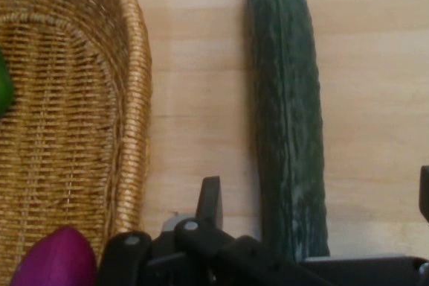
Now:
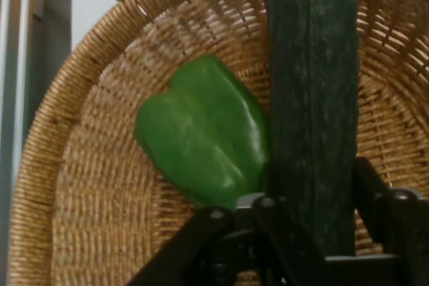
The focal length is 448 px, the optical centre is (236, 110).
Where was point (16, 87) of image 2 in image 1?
out of view
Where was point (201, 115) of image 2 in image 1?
out of view
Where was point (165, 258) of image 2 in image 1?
on the gripper
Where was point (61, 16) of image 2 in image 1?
out of view
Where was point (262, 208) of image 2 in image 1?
on the gripper
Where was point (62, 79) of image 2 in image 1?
out of view
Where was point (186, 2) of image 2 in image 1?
out of view
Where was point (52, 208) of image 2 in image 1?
out of view
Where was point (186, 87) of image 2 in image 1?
out of view
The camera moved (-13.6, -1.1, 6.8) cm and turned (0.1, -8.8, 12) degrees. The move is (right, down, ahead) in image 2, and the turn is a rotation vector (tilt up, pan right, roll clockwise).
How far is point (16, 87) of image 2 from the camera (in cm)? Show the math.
In image 1: out of view, so can't triangulate
Depth ≈ 52.9 cm
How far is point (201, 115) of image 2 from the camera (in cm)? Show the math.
In image 1: out of view, so can't triangulate
Depth ≈ 22.0 cm
